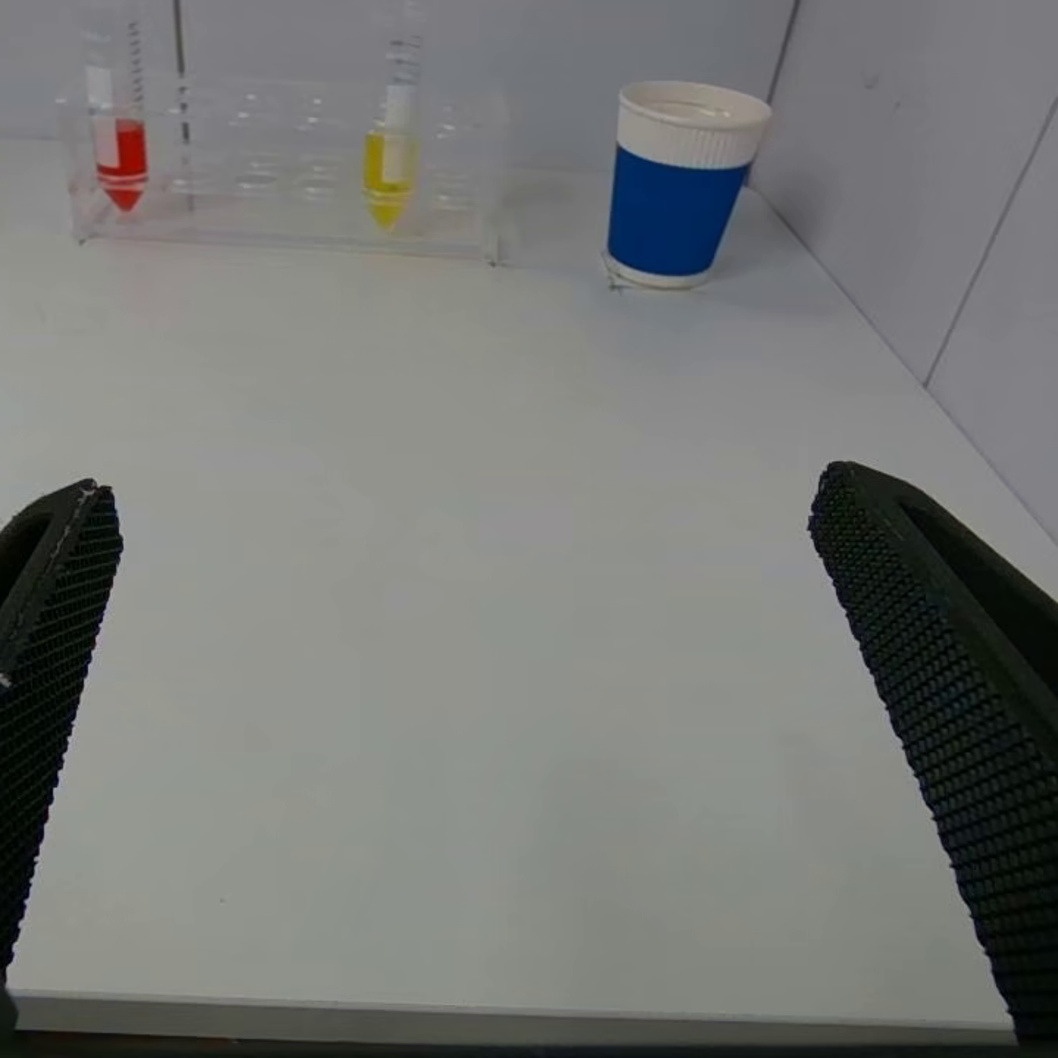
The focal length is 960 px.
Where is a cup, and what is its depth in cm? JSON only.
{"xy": [688, 122], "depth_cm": 45.9}
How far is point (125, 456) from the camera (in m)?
0.37
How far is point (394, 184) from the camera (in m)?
0.52
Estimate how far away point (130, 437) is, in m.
0.38
